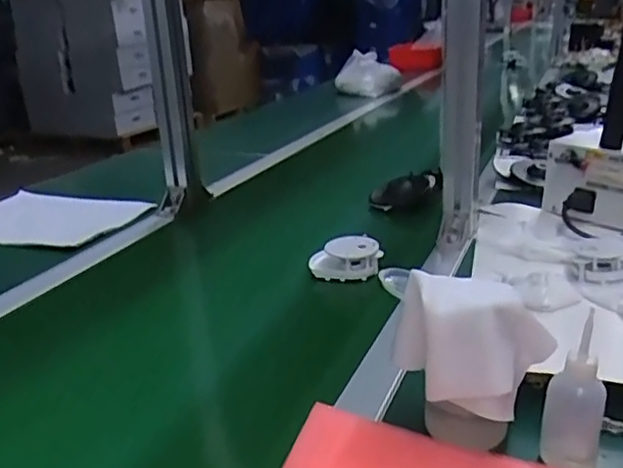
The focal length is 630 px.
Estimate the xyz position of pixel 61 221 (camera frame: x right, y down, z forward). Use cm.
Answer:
(-39.7, -2.0, 100.4)

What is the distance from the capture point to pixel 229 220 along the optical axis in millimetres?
951

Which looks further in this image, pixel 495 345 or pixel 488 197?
pixel 488 197

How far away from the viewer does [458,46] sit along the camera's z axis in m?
0.73

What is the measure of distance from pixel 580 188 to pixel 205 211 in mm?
524

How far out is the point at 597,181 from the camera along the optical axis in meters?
0.79

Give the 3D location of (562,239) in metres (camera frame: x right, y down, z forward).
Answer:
(0.300, 0.007, 0.756)

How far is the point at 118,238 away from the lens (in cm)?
89.4

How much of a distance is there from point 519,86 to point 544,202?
4.654ft

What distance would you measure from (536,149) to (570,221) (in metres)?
0.24

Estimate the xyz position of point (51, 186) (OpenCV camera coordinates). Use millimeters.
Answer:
(-436, -80, 1059)

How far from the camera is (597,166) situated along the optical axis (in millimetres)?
783

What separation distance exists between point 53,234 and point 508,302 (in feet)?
2.58

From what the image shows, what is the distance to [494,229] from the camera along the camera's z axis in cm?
79.6

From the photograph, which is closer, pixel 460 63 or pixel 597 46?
pixel 460 63

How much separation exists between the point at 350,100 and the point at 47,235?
3.146 ft

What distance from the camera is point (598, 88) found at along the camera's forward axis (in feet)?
4.70

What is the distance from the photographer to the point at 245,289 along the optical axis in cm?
102.1

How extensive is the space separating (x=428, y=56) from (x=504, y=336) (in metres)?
1.75

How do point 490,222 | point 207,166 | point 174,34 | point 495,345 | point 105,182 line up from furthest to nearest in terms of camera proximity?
point 207,166
point 105,182
point 174,34
point 490,222
point 495,345

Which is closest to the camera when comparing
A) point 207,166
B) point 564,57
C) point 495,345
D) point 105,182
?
point 495,345

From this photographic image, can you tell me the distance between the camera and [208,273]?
3.319 ft

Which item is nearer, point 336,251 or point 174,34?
point 336,251
